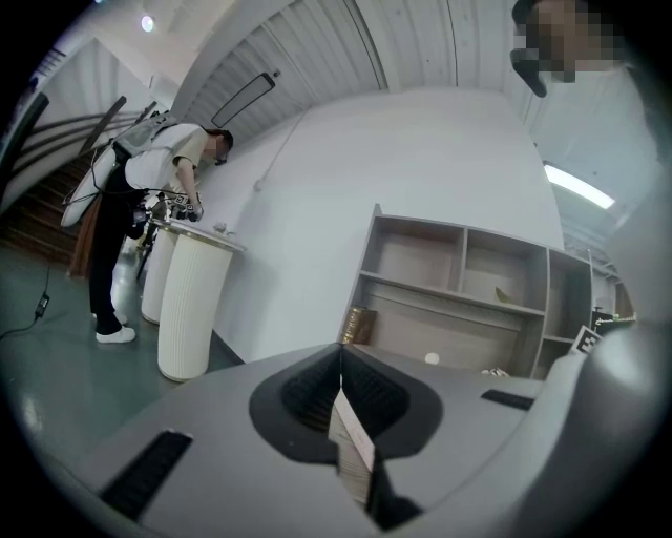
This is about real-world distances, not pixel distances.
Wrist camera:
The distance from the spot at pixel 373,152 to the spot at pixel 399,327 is 939 mm.
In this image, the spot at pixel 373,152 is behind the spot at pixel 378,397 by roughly 739 mm.
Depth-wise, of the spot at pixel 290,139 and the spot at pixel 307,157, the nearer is the spot at pixel 307,157.
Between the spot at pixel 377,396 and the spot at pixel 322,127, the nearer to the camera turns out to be the spot at pixel 377,396.
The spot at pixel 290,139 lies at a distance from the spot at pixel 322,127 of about 374 mm.
